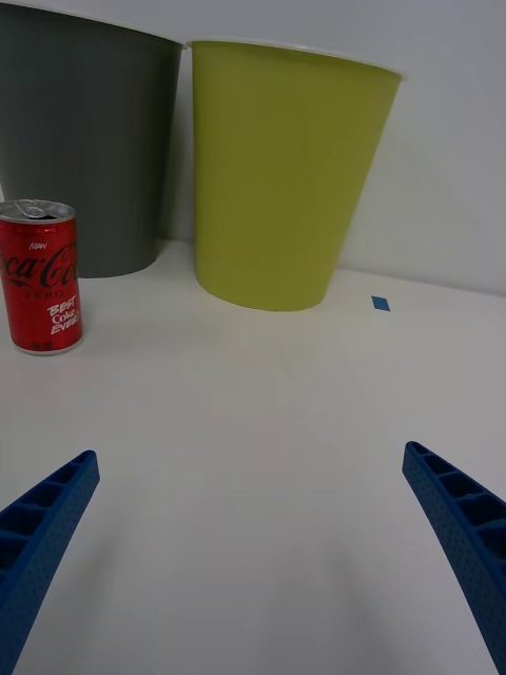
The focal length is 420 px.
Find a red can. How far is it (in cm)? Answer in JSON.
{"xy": [41, 277], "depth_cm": 28.0}
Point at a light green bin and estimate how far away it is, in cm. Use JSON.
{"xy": [285, 180], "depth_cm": 36.5}
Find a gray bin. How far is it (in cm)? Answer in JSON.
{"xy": [85, 159], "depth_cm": 37.9}
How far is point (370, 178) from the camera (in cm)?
53.5
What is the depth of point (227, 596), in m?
0.18
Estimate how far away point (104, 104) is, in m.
0.36
